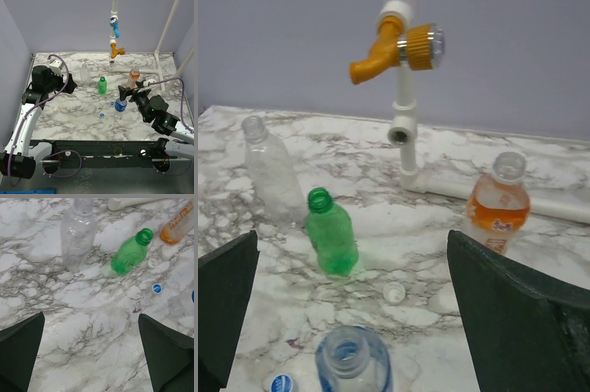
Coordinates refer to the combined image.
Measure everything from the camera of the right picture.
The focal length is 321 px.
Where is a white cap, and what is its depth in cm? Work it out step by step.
Pixel: (394, 292)
Edge pixels: (383, 293), (406, 293)
Span in pixels = 406 - 383 = 23 px
Physical span ~ 3.2 cm
Distance from the camera = focal length * physical span / span in pixels = 321 * 3.2 / 23 = 44.7 cm
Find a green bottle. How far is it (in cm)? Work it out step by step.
Pixel: (332, 234)
Edge pixels: (310, 239), (352, 225)
Span in pixels = sqrt((352 - 310)**2 + (239 - 225)**2) = 44 px
Physical span ~ 5.7 cm
Distance from the camera = focal length * physical span / span in pixels = 321 * 5.7 / 44 = 41.6 cm
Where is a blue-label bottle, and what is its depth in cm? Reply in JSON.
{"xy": [353, 364], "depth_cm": 23.5}
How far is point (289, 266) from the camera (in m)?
0.503
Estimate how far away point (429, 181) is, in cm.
55.3
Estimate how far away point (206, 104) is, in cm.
89.5
